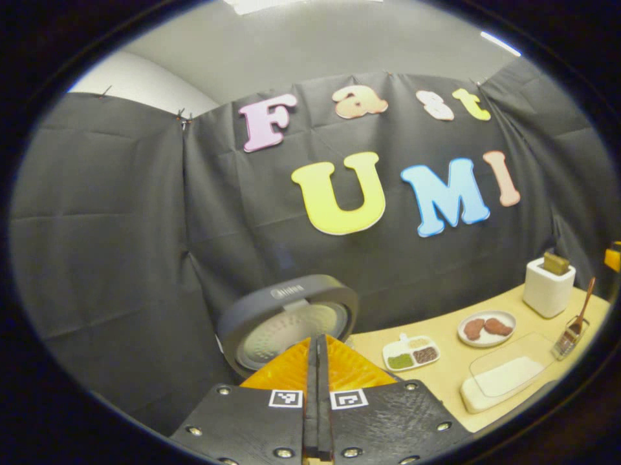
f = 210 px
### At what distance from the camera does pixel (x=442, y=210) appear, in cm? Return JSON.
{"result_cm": 73.7}

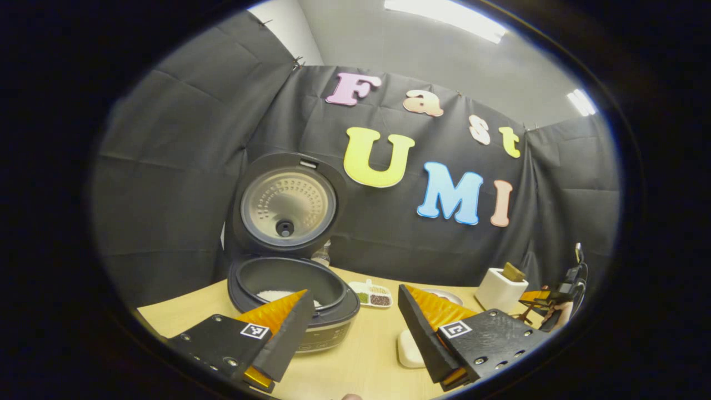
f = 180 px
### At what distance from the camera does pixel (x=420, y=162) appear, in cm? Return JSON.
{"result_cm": 88.8}

